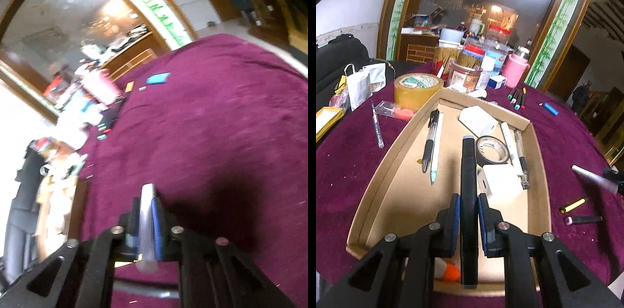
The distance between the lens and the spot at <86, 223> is 25.5 cm.
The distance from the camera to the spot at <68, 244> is 5.7 cm.
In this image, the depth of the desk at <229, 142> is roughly 18.7 cm.
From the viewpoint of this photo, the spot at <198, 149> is 21.1 cm away.
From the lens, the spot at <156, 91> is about 37.8 cm away.
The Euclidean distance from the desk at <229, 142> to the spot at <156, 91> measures 26.4 cm.
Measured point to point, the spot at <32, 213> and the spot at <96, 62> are 142.2 cm apart.
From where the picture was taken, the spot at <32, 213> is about 84.7 cm away.
